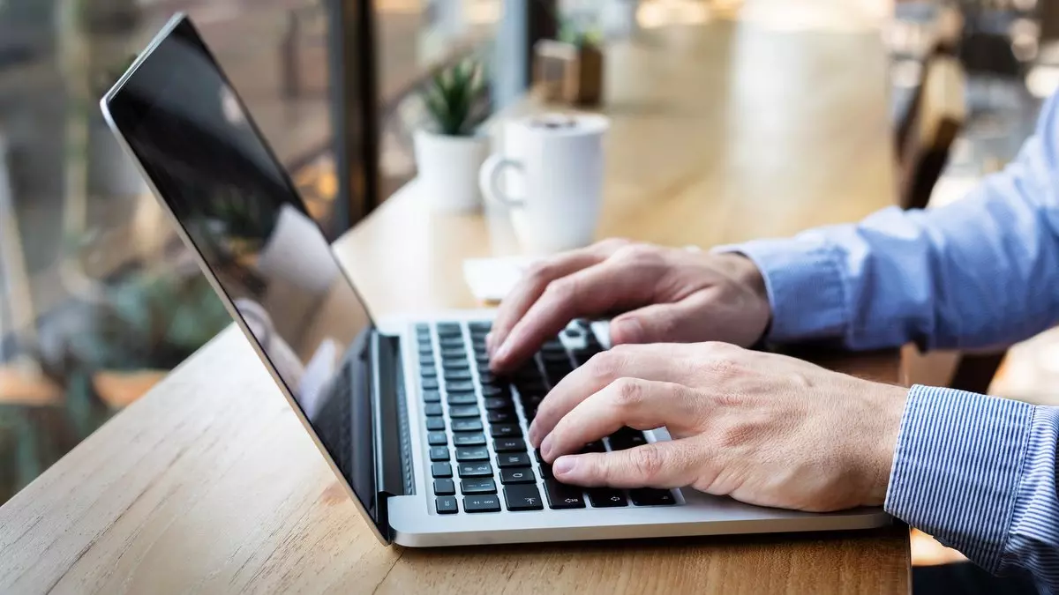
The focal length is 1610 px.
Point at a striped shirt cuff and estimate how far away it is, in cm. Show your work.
Pixel: (959, 468)
Edge pixels: (953, 390), (968, 557)
Size in the image = sqrt((968 - 953)^2 + (557 - 390)^2) = 168 px
Actual size: about 7.5 cm
Distance from the camera = focal length * actual size / size in the image = 1610 * 7.5 / 168 = 71.9 cm
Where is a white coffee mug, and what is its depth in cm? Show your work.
Pixel: (550, 179)
Edge pixels: (544, 253), (555, 115)
Size in the image = sqrt((555 - 544)^2 + (253 - 115)^2) = 138 px
Actual size: about 9.6 cm
Distance from the camera = focal length * actual size / size in the image = 1610 * 9.6 / 138 = 112.0 cm
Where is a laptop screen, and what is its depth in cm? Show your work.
Pixel: (251, 240)
Edge pixels: (153, 48), (382, 531)
Size in the image = sqrt((382 - 153)^2 + (531 - 48)^2) = 535 px
Actual size: about 25.8 cm
Distance from the camera = focal length * actual size / size in the image = 1610 * 25.8 / 535 = 77.6 cm
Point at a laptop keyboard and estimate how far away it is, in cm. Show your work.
Pixel: (502, 426)
Edge pixels: (415, 330), (672, 504)
Size in the image = sqrt((672 - 415)^2 + (504 - 330)^2) = 310 px
Actual size: about 15.1 cm
Distance from the camera = focal length * actual size / size in the image = 1610 * 15.1 / 310 = 78.4 cm
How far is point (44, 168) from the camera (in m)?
1.099
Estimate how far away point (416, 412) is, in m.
0.803
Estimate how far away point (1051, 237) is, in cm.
99.3
